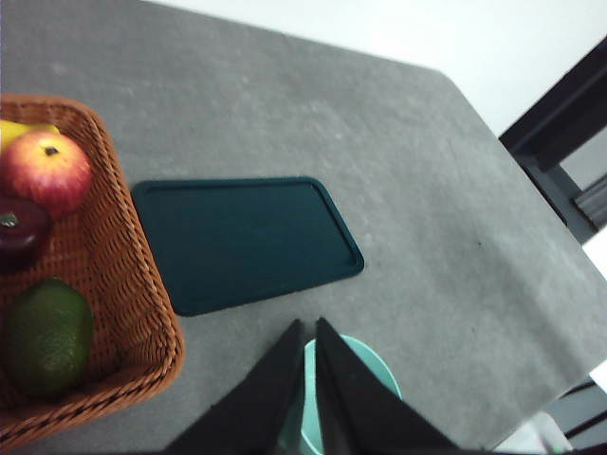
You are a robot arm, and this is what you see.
> left/right + up/down from the gripper's centerline to the avocado at pixel <46, 334>
(A) left: 17.9 cm, then down: 9.9 cm (B) right: 17.9 cm, then down: 9.9 cm (C) right: 17.9 cm, then up: 9.9 cm (D) left: 17.9 cm, then up: 9.9 cm
(A) left: 17.9 cm, then down: 9.9 cm
> please estimate depth for the brown wicker basket at pixel <143, 314>
(A) 23.4 cm (B) 34.4 cm
(B) 34.4 cm
> Find the depth of the avocado at pixel <46, 334>.
(A) 19.6 cm (B) 29.3 cm
(B) 29.3 cm
